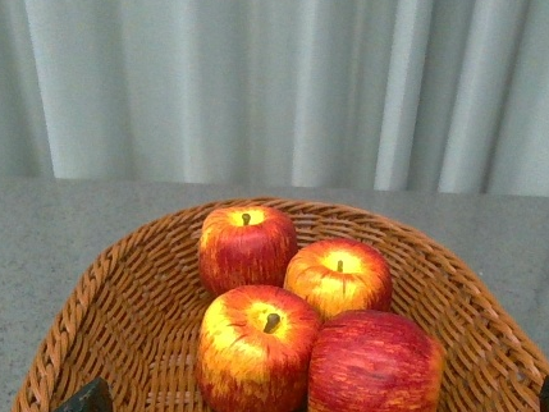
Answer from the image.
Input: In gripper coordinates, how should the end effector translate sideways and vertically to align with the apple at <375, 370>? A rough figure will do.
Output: Right 0.04m, down 0.08m
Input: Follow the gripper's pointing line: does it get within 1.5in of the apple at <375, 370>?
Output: No
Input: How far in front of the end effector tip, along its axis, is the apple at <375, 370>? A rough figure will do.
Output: 0.10m
